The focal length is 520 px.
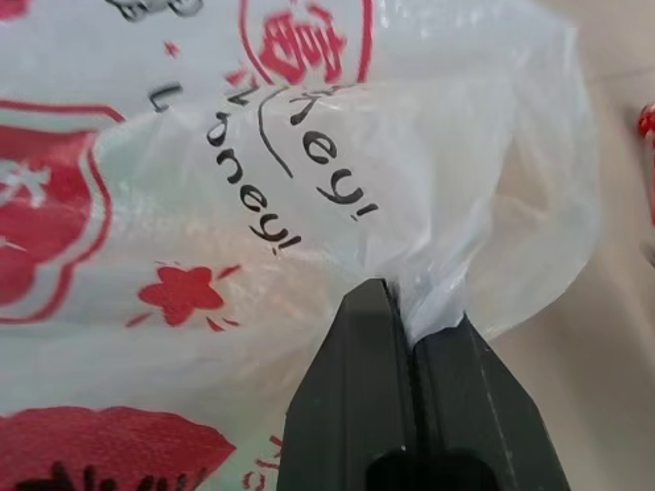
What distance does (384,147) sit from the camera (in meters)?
0.106

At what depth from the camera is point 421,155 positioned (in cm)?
10.2

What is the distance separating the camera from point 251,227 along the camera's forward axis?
0.403 ft

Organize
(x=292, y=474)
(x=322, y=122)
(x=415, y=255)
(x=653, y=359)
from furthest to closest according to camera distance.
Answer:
1. (x=653, y=359)
2. (x=322, y=122)
3. (x=415, y=255)
4. (x=292, y=474)

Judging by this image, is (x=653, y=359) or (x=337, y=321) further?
(x=653, y=359)

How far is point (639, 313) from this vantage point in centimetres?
28.1

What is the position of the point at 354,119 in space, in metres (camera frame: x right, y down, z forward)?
(0.006, -0.028, 0.114)

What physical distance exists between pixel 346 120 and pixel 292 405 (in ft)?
0.227

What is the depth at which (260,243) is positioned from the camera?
0.122m

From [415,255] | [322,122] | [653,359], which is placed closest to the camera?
[415,255]

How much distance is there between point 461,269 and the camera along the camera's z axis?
0.077m

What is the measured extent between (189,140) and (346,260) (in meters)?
0.049

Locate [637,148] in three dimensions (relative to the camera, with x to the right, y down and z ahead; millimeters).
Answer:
(197, -62, 324)

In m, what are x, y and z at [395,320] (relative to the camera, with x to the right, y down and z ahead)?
(0.010, 0.011, 0.077)

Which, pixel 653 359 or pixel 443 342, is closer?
pixel 443 342

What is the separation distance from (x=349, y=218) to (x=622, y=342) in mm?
229

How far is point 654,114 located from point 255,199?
1.011ft

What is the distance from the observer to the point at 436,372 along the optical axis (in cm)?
6.8

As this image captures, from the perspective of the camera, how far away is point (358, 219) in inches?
4.31

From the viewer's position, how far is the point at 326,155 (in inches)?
4.54

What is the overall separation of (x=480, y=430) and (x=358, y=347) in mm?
19

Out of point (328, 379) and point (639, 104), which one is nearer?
point (328, 379)
